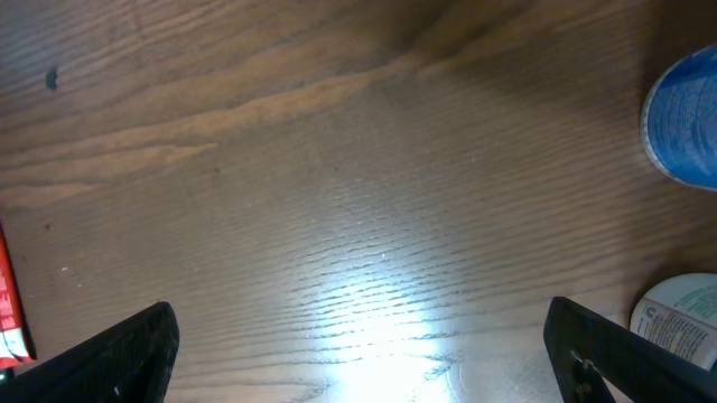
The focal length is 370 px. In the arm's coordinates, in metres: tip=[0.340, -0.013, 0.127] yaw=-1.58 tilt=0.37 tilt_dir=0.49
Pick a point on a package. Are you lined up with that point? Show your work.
Package: at (673, 319)
Where the gripper would land: (396, 234)
Gap right in the picture ≈ 0.137 m
Gap up in the picture ≈ -0.030 m
Picture right, in the arm's axes = (cos(yaw), sin(yaw)) = (cos(-1.58), sin(-1.58)) = (-0.009, -1.000)
Picture up, in the arm's axes = (-sin(yaw), cos(yaw)) = (1.000, -0.009)
Move = gap right · picture right + gap up · picture up = 0.137 · (-0.009, -1.000) + (-0.030) · (1.000, -0.009) = (-0.031, -0.137) m
Goal = tip + move = (0.340, -0.013) + (-0.031, -0.137) = (0.309, -0.150) m
Length of the move = √((-0.031)² + (-0.137)²) = 0.140 m
Lined up (within 0.02 m)? 0.140 ≥ 0.02, so no
